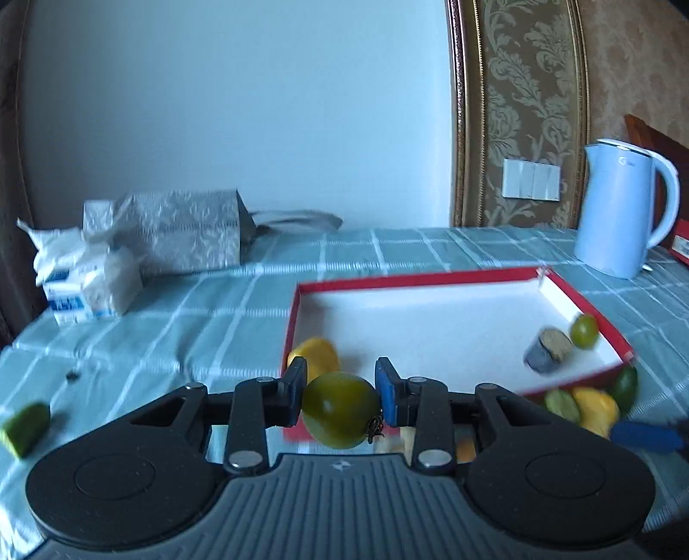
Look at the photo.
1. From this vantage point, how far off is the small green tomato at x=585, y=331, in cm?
25.2 cm
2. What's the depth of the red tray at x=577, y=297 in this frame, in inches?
11.6 in
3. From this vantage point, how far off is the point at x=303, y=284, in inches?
14.0 in
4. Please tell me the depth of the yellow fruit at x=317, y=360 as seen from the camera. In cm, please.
23.5 cm
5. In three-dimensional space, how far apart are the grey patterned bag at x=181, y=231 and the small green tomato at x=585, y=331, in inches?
21.4 in
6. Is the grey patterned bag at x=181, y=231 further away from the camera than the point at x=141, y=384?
yes
